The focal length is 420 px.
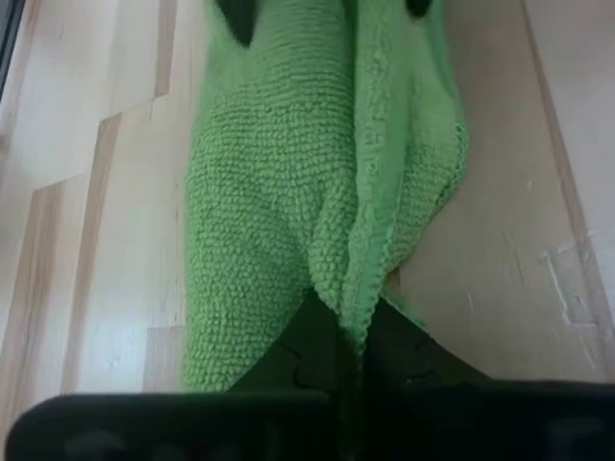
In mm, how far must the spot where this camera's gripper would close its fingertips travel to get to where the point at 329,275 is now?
19

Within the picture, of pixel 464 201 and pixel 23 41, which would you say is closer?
pixel 464 201

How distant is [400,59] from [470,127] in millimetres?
24

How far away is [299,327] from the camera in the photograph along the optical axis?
8.1 cm

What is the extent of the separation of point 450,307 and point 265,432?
0.225ft

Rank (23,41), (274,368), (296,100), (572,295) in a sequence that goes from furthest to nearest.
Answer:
(23,41), (296,100), (572,295), (274,368)

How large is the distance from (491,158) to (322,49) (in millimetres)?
51

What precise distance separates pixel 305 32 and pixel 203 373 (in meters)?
0.091

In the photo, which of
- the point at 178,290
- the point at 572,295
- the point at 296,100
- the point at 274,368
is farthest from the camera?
the point at 178,290

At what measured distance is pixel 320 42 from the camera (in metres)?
0.110

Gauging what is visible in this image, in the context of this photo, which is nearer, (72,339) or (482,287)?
(482,287)

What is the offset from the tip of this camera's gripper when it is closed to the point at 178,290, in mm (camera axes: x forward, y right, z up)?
(21, -48, 0)

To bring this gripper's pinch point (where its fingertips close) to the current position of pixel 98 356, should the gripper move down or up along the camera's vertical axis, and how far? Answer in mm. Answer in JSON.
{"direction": "down", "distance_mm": 23}

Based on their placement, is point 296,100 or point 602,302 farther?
point 296,100

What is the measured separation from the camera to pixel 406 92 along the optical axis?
103 mm

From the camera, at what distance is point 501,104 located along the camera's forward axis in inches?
3.97

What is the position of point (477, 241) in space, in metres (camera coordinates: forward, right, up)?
(0.095, 0.038, -0.002)

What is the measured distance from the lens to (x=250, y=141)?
10.8 centimetres

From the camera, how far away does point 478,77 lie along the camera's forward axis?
10.5 centimetres

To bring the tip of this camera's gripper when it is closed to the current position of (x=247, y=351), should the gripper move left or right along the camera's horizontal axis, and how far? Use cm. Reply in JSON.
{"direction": "left", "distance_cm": 2.1}

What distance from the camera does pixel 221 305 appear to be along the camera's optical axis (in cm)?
10.0

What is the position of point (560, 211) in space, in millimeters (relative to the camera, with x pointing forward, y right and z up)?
(90, 54, 4)

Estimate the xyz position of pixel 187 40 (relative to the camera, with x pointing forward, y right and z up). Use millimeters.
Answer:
(157, -46, 73)

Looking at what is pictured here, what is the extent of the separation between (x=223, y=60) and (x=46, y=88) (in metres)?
0.123

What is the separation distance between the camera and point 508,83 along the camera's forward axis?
0.102 metres

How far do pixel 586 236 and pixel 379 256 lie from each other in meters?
0.042

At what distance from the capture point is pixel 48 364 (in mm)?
144
